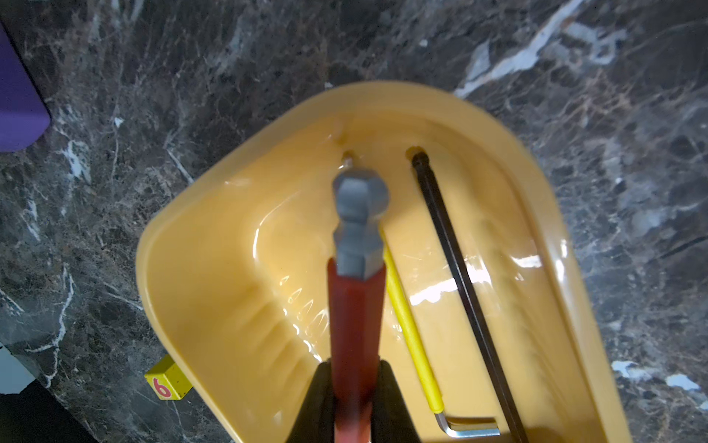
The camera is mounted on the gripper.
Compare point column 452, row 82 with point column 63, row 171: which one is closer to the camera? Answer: point column 452, row 82
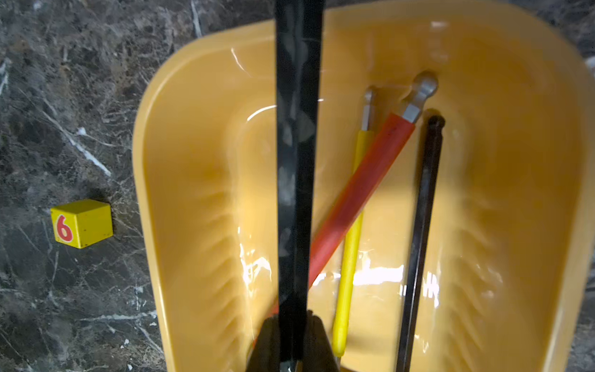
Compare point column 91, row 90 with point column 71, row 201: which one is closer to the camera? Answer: point column 91, row 90
